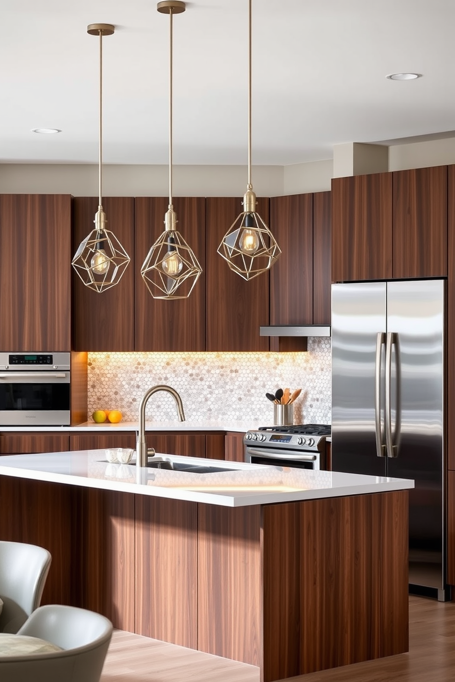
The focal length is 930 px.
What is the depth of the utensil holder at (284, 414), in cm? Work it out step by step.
Edges: (283, 404), (283, 425)
Real span ≈ 15.7 cm
Span in pixels = 425 − 404 = 21 px
Depth = focal length × real span / span in pixels = 930 × 15.7 / 21 = 695.3 cm
